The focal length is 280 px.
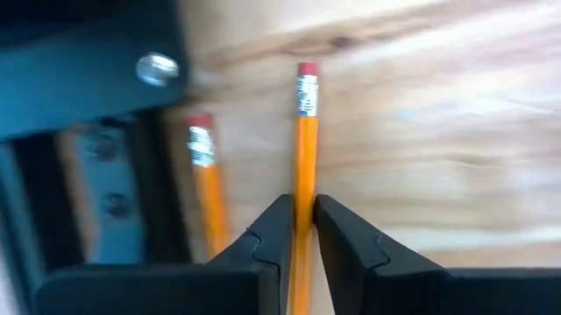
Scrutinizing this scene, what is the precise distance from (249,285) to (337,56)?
0.10 metres

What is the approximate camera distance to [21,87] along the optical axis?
0.11 metres

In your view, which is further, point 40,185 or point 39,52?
point 40,185

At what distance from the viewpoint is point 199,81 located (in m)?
0.12

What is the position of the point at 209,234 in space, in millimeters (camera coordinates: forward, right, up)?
(130, -33, -34)

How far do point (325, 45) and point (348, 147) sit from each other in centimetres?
4.3

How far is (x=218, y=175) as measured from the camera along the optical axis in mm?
131

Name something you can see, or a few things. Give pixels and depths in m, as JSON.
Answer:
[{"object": "orange pencil", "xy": [305, 166], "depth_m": 0.113}]

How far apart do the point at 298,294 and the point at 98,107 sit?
0.11 meters

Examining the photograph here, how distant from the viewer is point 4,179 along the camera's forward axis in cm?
12.6

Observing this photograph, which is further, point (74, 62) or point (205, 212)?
point (205, 212)

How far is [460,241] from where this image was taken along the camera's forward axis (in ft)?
0.39

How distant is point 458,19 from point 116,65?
0.13m

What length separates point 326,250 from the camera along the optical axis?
9.0cm

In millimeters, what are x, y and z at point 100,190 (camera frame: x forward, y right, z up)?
(113, -73, -12)

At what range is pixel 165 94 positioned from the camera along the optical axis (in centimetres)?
10.1

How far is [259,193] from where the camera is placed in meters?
0.13
